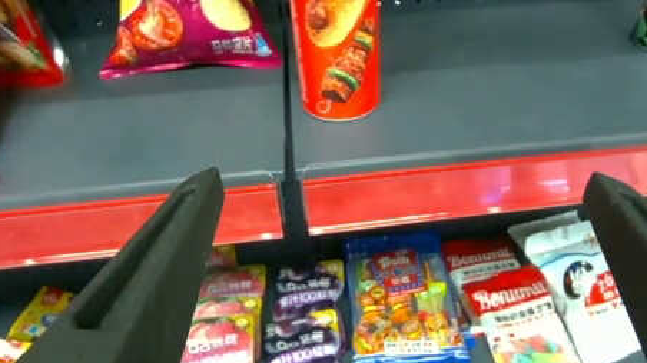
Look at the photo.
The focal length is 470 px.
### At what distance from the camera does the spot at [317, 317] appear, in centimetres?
68.6 cm

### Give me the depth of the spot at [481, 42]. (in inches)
19.5 in

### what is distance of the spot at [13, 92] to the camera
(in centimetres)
47.2 cm

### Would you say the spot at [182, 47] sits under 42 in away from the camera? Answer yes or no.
yes

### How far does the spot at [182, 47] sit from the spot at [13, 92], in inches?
6.4 in

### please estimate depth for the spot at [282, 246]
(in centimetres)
77.9 cm

